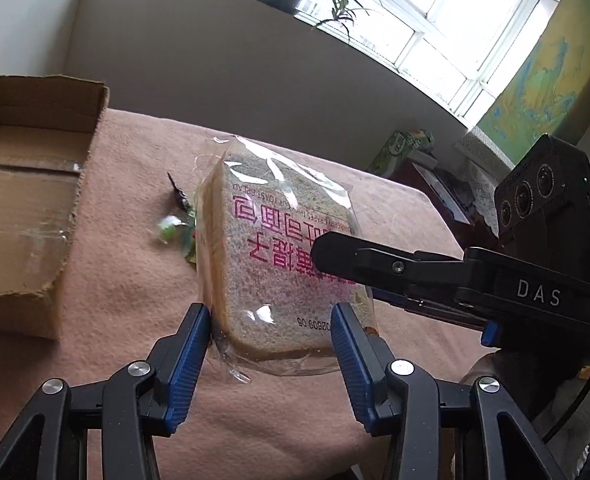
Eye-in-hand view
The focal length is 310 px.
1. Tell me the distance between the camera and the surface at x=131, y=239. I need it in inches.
approx. 8.9 inches
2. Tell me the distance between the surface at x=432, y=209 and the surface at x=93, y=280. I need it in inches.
approx. 25.0 inches
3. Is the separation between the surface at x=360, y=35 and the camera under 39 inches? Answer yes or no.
no
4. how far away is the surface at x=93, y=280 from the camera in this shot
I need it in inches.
approx. 7.2 inches
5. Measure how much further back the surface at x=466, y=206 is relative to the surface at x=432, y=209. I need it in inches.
approx. 21.4 inches
